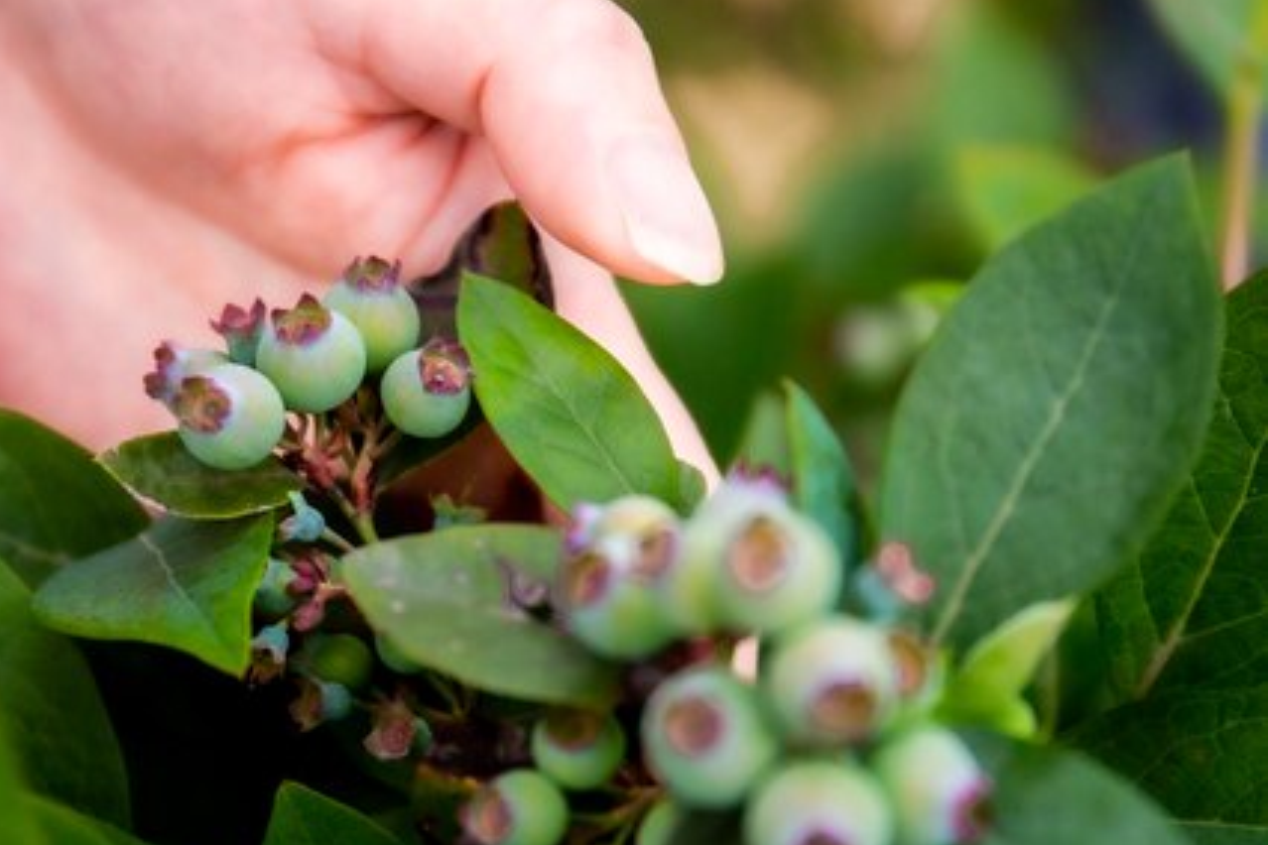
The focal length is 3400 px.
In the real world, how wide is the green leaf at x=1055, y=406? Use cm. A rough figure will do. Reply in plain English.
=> The physical width of the green leaf at x=1055, y=406 comes out to 2cm.
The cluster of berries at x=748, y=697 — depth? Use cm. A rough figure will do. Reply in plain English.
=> The distance from the camera to the cluster of berries at x=748, y=697 is 26cm.
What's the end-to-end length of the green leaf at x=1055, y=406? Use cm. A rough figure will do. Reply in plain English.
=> The true length of the green leaf at x=1055, y=406, not its pixel size, is 4cm.
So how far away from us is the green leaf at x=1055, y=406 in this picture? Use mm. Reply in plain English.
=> The depth of the green leaf at x=1055, y=406 is 282mm.
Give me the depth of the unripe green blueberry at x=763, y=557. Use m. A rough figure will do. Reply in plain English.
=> The distance from the camera to the unripe green blueberry at x=763, y=557 is 0.26m.
